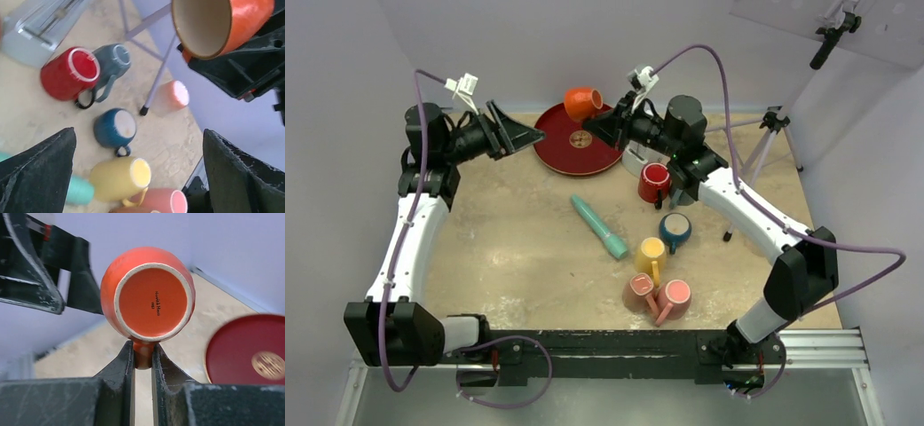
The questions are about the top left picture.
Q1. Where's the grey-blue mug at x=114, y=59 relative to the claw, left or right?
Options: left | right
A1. left

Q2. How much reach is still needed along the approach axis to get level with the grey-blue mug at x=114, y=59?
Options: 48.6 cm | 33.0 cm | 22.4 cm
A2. 33.0 cm

